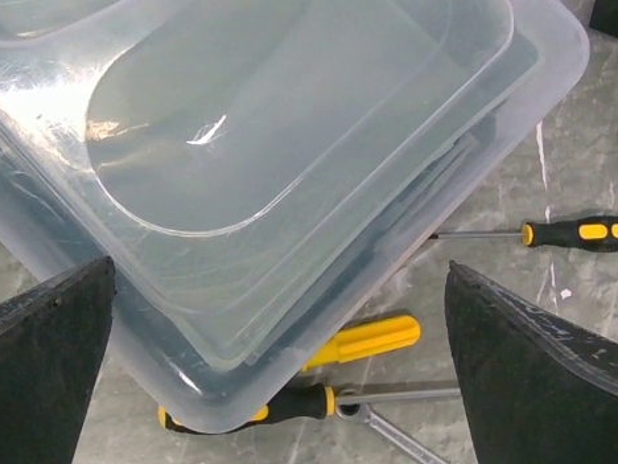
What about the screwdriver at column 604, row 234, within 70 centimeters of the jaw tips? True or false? true
